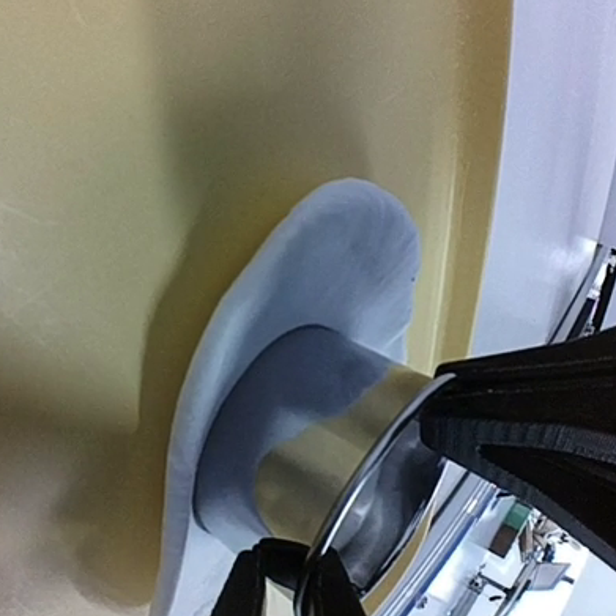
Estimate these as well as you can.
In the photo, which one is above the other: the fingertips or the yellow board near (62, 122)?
The yellow board near (62, 122)
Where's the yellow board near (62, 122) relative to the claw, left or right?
Left
